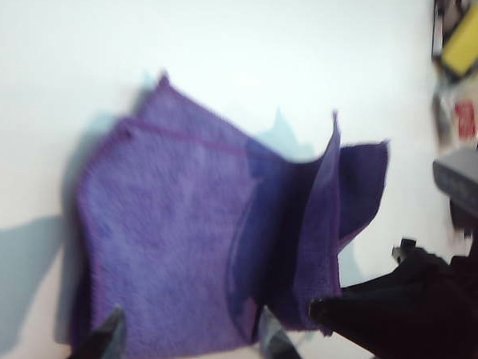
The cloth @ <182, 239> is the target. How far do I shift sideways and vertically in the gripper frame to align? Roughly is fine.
2 centimeters left; 6 centimeters down
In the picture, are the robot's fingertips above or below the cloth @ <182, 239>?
below
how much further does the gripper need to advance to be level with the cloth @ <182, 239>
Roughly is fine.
11 centimeters
